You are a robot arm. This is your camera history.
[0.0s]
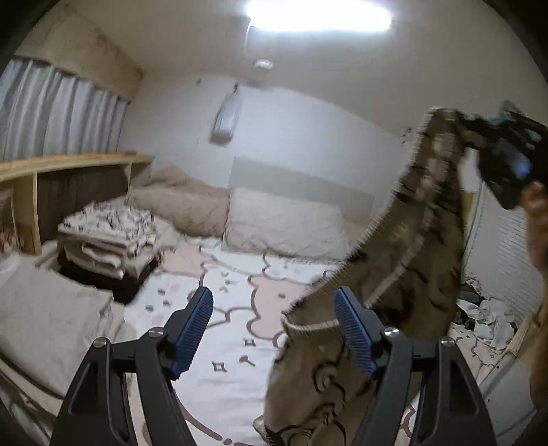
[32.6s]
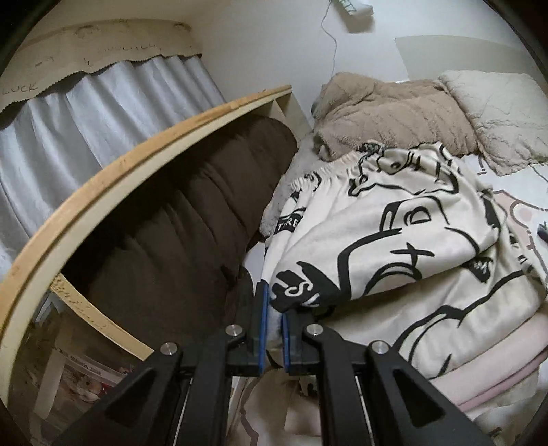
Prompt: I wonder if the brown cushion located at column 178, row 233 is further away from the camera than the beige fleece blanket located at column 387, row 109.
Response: no

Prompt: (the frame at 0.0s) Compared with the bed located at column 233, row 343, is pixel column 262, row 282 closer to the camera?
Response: no

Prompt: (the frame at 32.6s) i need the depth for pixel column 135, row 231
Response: Looks like 19.7cm.

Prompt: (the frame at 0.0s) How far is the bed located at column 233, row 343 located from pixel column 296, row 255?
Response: ~62.9cm

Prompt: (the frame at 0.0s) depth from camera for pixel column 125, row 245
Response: Estimated at 39.2cm.

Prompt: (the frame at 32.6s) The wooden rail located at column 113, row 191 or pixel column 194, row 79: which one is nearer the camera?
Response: The wooden rail located at column 113, row 191 is the nearer one.

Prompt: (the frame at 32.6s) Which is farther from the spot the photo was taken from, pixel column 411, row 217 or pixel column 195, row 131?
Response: That would be pixel column 195, row 131.

